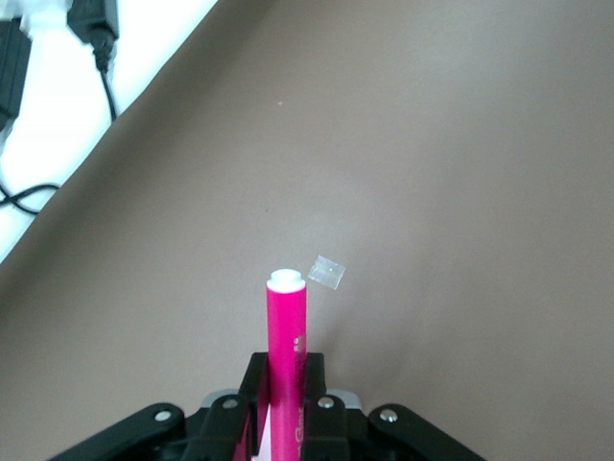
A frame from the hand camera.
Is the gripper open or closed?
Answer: The gripper is closed around an object.
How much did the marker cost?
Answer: Can't tell from the photo.
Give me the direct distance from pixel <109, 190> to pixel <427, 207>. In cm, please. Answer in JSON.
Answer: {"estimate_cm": 31.2}
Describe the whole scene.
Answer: A black gripper holds a bright pink marker with a white end above a plain grayish-brown surface. A small clear, squarish piece lies on the surface near the marker. In the top left corner, black cables and dark plugs or adapters sit against a bright white area.
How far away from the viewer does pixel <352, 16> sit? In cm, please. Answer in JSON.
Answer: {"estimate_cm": 40.4}
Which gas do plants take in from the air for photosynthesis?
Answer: Carbon dioxide.
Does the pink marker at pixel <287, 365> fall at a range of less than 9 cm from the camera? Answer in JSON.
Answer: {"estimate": false}
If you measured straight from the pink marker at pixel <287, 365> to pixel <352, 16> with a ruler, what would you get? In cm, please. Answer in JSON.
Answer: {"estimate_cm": 38.9}
